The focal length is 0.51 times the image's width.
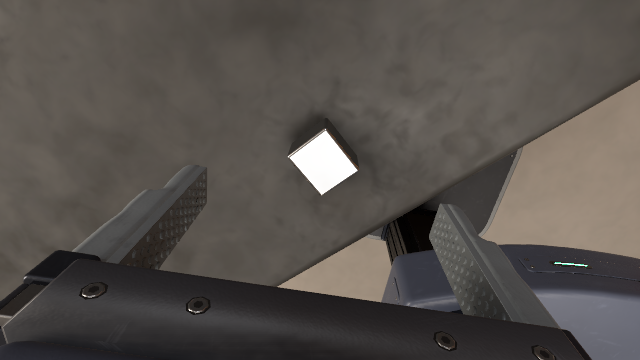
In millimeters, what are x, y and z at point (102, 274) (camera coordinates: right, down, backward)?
(-46, 20, -71)

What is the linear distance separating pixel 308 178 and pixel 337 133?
0.166ft

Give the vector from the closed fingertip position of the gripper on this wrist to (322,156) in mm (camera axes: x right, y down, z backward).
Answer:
(1, -32, -136)

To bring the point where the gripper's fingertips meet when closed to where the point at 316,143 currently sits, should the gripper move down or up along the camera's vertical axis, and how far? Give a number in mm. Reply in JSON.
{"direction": "up", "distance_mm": 43}

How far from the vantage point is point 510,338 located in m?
0.072

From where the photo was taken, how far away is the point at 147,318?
2.47 inches

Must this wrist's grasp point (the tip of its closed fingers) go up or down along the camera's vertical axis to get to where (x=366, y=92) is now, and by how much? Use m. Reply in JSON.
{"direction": "up", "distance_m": 0.092}

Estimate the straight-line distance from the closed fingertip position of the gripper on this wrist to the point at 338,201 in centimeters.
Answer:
19.9

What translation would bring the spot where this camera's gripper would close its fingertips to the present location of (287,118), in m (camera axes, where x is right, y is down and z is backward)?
(-0.032, -0.071, -0.162)

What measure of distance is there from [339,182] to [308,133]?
0.054m

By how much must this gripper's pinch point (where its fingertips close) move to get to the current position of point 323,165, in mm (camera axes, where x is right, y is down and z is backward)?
(2, -24, -140)

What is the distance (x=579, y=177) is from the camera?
1243mm

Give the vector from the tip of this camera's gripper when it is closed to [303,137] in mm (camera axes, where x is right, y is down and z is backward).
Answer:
(-16, -51, -153)

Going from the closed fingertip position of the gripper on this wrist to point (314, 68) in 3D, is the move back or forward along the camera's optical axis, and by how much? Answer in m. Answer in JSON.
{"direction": "forward", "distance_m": 0.142}

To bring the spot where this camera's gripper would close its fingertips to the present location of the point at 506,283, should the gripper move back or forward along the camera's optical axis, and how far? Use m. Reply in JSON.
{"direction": "back", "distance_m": 0.054}

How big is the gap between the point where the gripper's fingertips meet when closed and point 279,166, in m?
0.190

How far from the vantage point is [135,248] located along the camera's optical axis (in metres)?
0.101

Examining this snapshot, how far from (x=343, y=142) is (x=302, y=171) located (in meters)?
0.048

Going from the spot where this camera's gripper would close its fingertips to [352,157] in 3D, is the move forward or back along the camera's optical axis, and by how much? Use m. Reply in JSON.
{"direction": "forward", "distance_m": 0.145}

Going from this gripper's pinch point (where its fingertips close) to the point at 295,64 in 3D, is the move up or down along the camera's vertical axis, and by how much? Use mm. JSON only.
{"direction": "up", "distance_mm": 116}
